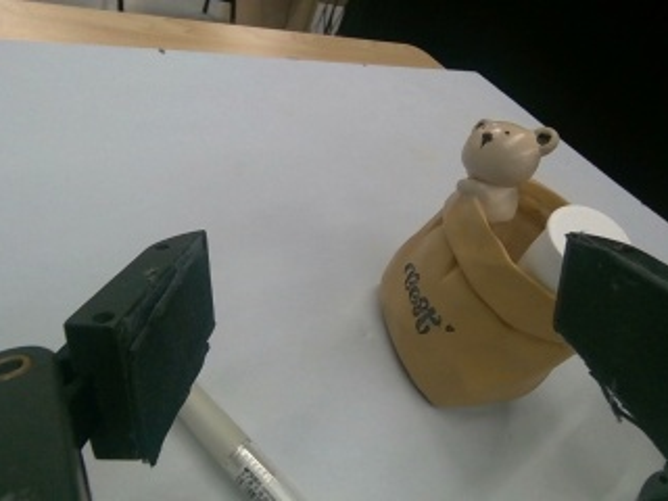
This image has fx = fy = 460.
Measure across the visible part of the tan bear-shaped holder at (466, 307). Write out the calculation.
Physical size ≈ 10.4 cm
Edge pixels: (468, 139), (479, 404)
Size in pixels = √((479 - 468)² + (404 - 139)²) = 265 px
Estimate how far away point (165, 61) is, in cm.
31.0
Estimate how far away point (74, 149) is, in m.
0.221
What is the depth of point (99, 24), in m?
0.354
